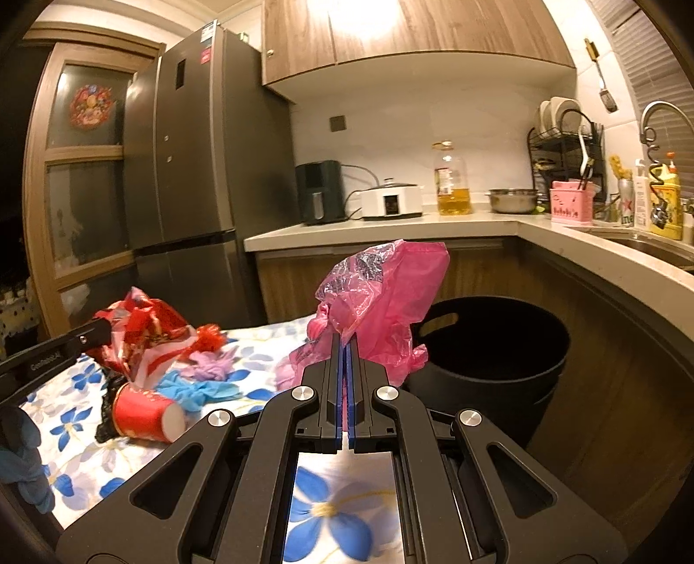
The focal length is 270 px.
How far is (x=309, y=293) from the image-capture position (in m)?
1.00

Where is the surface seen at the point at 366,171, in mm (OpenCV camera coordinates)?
(105, -579, 1319)

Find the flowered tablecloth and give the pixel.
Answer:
[84, 431]

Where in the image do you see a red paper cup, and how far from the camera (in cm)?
[146, 413], 20.6 cm

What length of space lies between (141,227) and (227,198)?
1.840 ft

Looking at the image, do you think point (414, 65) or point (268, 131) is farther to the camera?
point (268, 131)

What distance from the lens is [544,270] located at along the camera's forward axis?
57.7cm

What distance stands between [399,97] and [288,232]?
0.95 meters

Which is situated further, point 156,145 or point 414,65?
point 414,65

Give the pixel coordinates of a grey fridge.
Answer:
(194, 194)

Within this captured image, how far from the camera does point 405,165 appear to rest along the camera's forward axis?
1269 mm

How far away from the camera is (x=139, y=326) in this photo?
0.13 m

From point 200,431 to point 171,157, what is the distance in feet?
3.75

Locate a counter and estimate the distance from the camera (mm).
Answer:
(391, 225), 836 mm

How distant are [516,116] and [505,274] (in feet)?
3.19

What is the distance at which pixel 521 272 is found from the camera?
0.76m

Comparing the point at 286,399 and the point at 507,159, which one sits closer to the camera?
the point at 286,399

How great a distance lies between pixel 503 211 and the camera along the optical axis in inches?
40.32

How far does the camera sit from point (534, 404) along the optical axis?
208 millimetres

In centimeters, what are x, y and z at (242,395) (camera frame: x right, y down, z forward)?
(-14.2, 15.7, 32.3)

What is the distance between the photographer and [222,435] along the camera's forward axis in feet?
0.20

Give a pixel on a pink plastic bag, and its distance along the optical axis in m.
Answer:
(382, 299), 0.136 m

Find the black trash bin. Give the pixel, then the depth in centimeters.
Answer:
(491, 347), 39.9 centimeters
